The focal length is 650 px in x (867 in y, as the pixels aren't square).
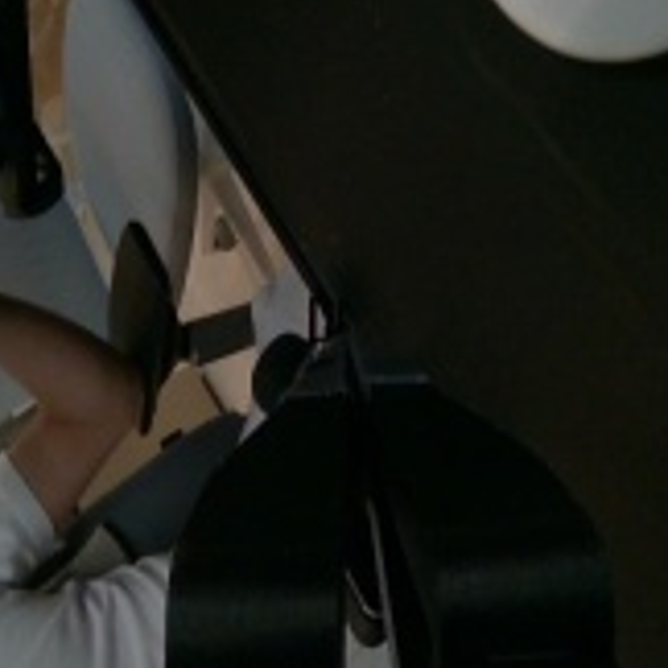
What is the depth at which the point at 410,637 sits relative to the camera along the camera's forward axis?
10.9 centimetres

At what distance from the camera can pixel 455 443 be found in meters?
0.095

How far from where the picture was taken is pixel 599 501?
189 millimetres

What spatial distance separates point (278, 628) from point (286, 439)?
2.9cm

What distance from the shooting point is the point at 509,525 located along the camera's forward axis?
0.078m

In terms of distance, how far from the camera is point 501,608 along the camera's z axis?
73 millimetres

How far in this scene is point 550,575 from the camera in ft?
0.241

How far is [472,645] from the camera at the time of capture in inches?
2.88

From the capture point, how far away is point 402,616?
0.111 m

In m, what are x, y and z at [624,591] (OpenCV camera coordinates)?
(0.083, 0.055, 0.189)

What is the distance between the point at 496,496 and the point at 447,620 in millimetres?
15

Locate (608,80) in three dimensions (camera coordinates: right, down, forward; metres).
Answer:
(0.068, -0.047, 0.158)

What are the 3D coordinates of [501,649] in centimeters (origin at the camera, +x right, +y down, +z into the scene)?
(1.8, 2.6, 7.3)

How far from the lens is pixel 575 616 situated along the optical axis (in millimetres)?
73
